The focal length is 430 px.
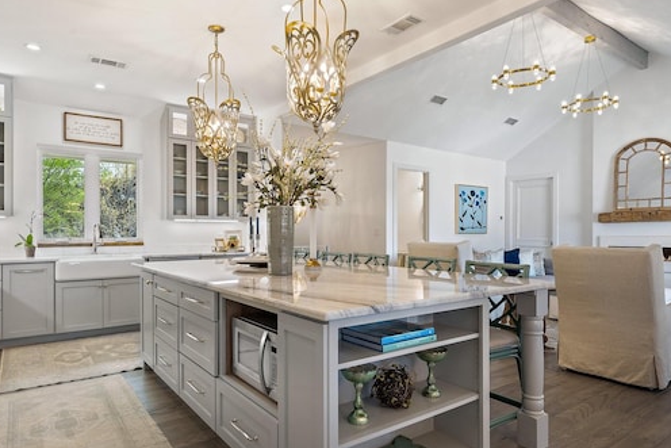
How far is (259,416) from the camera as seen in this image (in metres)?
1.82

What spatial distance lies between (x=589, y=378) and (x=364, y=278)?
7.64 feet

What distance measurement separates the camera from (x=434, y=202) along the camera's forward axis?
7680 millimetres

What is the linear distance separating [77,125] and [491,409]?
5.36 m

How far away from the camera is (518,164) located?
9.02 meters

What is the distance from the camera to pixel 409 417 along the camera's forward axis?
1.72 metres

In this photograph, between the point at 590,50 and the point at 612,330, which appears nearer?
the point at 612,330

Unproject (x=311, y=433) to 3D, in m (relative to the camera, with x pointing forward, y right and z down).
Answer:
(1.49, -0.08, 0.74)

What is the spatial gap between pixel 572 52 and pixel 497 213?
3.19 m

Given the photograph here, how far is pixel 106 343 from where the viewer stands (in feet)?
14.4

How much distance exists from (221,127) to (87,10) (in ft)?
4.06

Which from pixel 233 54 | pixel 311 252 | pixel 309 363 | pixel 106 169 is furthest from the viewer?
pixel 106 169

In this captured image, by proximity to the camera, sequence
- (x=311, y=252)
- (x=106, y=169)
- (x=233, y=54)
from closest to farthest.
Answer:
1. (x=311, y=252)
2. (x=233, y=54)
3. (x=106, y=169)

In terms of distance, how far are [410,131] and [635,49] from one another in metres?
3.85

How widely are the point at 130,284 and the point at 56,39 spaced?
2.54m

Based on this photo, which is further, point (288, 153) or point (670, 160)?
point (670, 160)

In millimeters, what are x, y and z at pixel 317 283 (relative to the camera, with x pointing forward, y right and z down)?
(2158, -93, 301)

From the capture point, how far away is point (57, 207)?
5.10 m

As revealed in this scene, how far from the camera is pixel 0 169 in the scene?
4.61 metres

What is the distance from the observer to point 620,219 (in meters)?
7.48

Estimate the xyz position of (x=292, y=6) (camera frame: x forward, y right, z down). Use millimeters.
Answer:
(3129, -304, -1535)

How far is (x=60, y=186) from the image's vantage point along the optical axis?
512 centimetres

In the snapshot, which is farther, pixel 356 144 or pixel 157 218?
pixel 356 144
